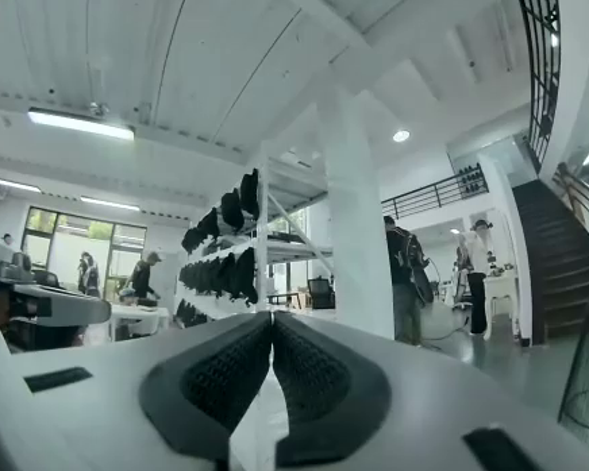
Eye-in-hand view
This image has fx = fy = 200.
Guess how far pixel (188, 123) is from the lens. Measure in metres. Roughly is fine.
1.8 m
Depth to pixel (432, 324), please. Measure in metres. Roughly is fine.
3.4 m
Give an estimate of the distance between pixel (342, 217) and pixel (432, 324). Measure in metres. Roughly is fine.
3.7 m
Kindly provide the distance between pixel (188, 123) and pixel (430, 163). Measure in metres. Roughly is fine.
7.2 m
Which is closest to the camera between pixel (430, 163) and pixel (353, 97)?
pixel (353, 97)
